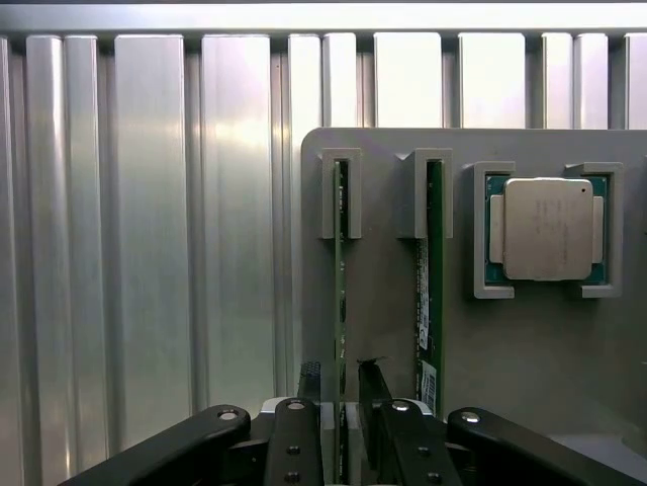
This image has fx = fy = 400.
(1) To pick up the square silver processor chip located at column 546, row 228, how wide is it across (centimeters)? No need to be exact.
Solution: ~4 centimeters.
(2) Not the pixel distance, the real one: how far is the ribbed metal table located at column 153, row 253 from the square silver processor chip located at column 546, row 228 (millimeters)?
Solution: ~173 millimeters.
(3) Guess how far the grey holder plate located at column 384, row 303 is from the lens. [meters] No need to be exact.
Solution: ~0.18 meters.
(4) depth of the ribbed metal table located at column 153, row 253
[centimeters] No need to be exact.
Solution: ~18 centimeters.
